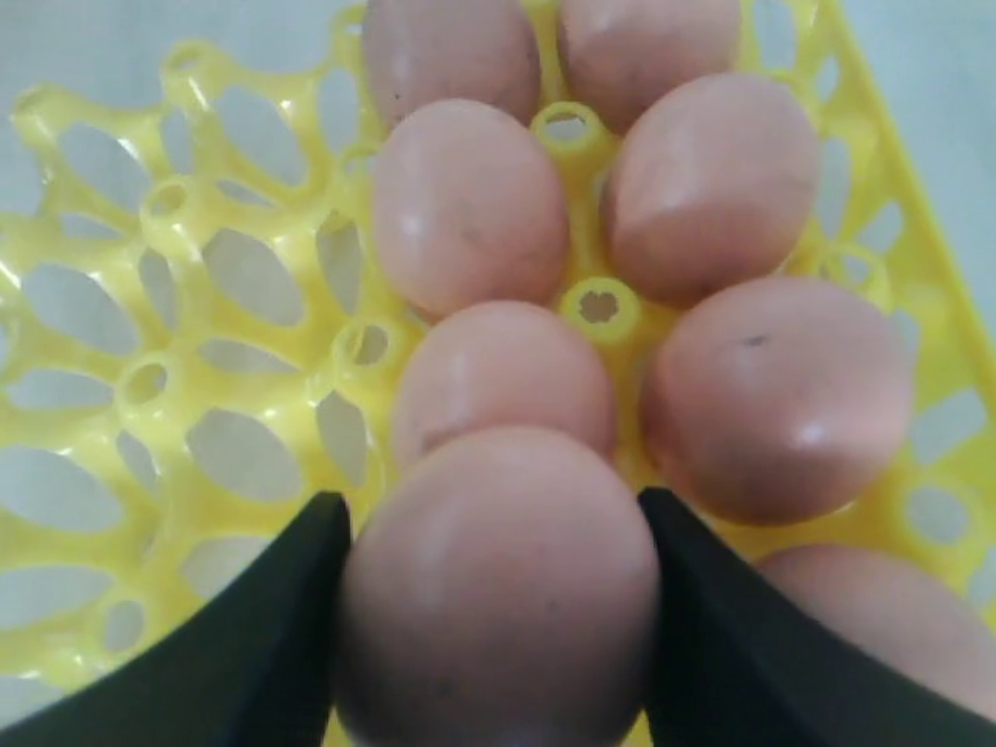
[request] Is the gap between the fingertips and the brown egg at (x=500, y=599) smaller than 2 cm? Answer in JSON.
[reply] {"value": false}
